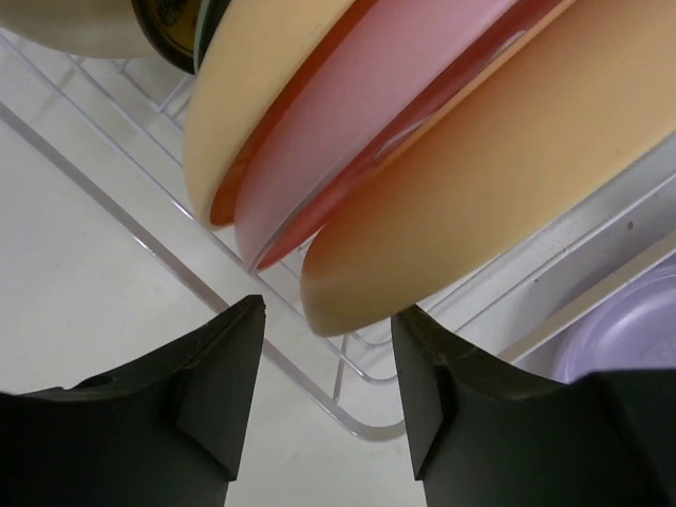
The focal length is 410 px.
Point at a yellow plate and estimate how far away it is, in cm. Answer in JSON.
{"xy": [581, 102], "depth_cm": 6.6}
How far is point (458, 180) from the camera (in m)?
0.07
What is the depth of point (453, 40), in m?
0.06
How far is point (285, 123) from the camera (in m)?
0.08
